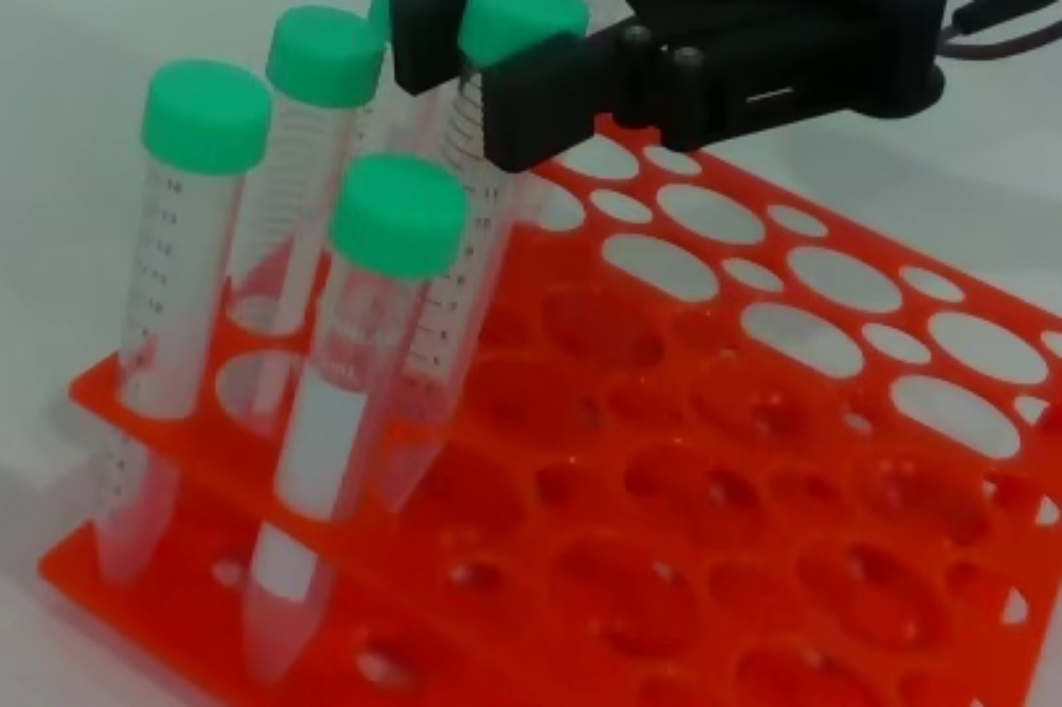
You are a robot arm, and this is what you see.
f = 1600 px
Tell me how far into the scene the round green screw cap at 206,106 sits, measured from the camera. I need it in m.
0.247 m
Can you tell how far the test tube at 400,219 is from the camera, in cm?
23.9 cm
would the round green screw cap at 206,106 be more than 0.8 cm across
Yep
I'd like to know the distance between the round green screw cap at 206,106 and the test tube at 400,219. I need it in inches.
1.4 in
